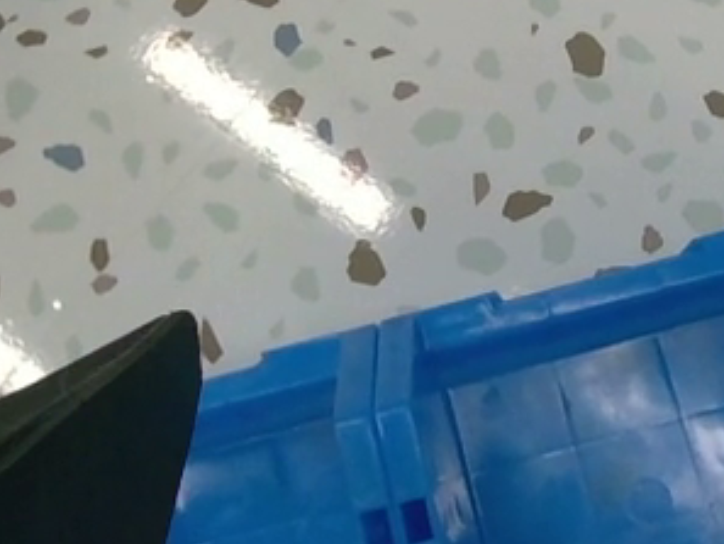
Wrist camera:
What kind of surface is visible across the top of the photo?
A shiny, speckled terrazzo-style floor
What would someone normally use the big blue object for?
Storing or carrying things
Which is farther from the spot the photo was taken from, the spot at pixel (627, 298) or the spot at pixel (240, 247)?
The spot at pixel (240, 247).
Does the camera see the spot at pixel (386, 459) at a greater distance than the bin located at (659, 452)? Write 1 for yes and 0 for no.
0
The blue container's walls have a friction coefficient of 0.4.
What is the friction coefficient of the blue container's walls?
0.4
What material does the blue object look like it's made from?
Plastic
